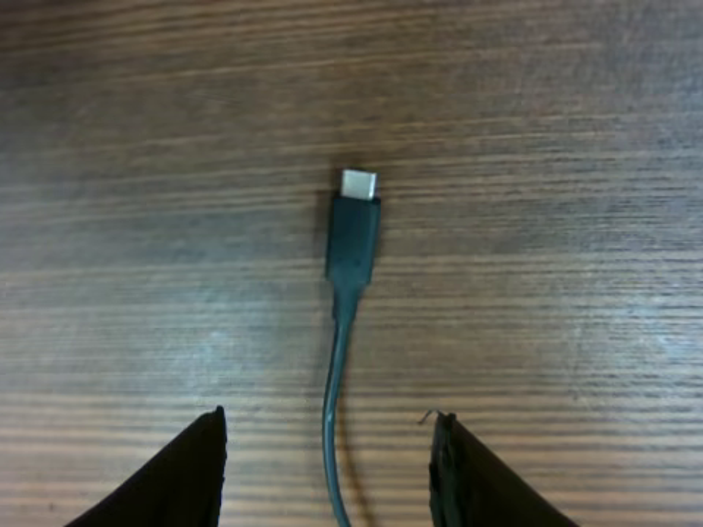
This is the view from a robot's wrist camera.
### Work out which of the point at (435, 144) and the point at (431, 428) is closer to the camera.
The point at (435, 144)

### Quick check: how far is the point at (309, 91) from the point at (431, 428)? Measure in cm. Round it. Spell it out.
Ten centimetres

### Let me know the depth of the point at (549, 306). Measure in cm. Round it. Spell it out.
Thirteen centimetres

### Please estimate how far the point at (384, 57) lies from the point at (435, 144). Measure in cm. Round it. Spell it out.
Two centimetres

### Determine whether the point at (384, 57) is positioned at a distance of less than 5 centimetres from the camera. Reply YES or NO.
NO

